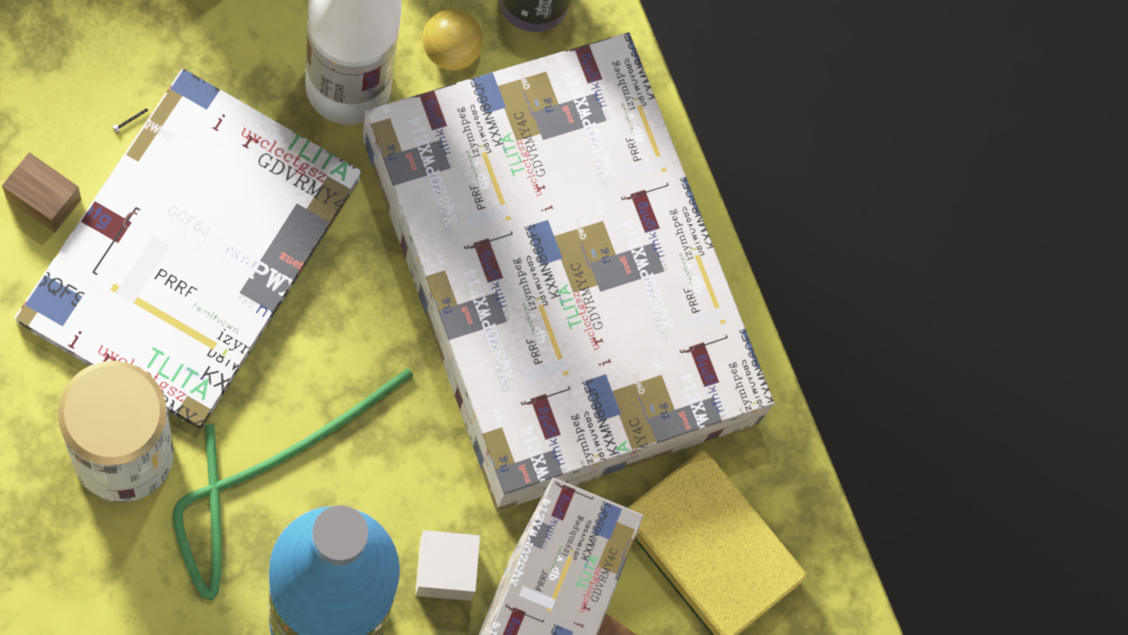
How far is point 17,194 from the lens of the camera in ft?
5.306

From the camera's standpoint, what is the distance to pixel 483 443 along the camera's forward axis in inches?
62.54

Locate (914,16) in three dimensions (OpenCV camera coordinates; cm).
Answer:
(36.9, -31.7, 255.4)

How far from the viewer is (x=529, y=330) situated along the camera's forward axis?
1.602 m

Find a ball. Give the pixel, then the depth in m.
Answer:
[453, 39], 1.671 m

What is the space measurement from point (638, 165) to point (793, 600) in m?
0.312

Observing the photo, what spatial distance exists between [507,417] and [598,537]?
9.32 inches

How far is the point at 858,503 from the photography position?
2.401 meters

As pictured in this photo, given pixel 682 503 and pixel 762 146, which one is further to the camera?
pixel 762 146

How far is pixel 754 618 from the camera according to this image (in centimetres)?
160.0

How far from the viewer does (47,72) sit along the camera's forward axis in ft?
5.487

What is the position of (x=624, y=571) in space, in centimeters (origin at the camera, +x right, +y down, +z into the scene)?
(4.0, 17.0, 162.3)

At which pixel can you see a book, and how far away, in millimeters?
(190, 245), 1637 millimeters

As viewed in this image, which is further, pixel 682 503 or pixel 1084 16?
pixel 1084 16

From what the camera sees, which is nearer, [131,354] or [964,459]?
[131,354]

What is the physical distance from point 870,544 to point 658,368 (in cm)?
84.3

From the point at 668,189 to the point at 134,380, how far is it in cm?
38.6

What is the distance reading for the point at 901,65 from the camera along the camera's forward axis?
99.89 inches

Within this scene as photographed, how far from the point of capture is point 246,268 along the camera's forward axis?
5.370ft
